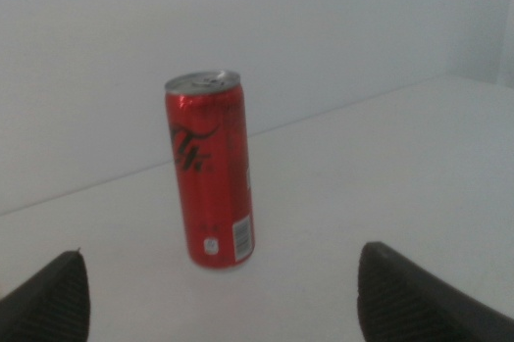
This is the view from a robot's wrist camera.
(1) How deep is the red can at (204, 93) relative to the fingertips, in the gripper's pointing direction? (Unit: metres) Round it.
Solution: Approximately 0.16m.
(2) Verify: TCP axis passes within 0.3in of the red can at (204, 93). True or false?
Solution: False
